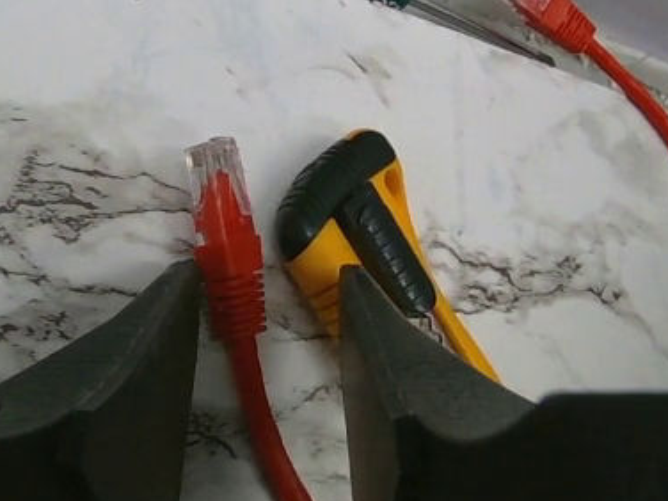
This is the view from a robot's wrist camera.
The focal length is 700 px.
Checking the point at (658, 159) against the point at (285, 269), the one with less depth is the point at (285, 269).
The z-distance from the camera to the point at (270, 107) is 174 mm.
Weighing the point at (269, 464) against the point at (553, 249) for camera distance, the nearer is the point at (269, 464).
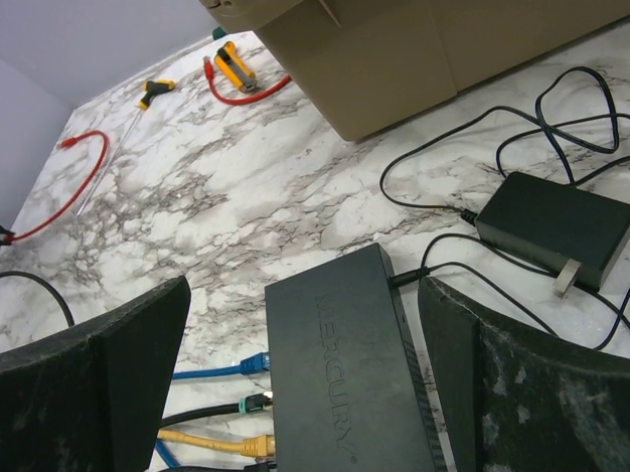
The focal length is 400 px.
Checking the point at (578, 203) against the point at (187, 408), the one with less depth is the point at (578, 203).
The z-distance from the camera to the point at (248, 50) is 566 mm.
Weighing the point at (128, 102) against the point at (586, 194) for camera distance, the nearer is the point at (586, 194).
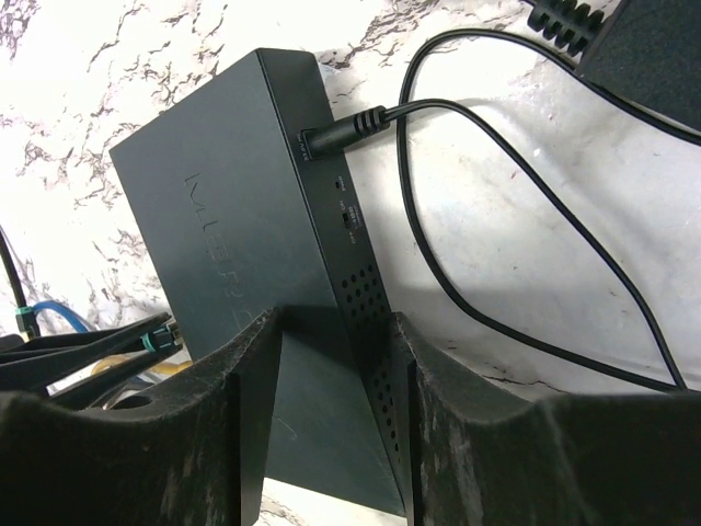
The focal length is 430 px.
Checking the point at (23, 175) against the point at (398, 127), the one with less depth is the point at (398, 127).
The z-distance from the camera to the point at (152, 68) is 186 mm.
Weighing the point at (268, 338) against the point at (367, 449) for camera distance, the nearer is the point at (268, 338).
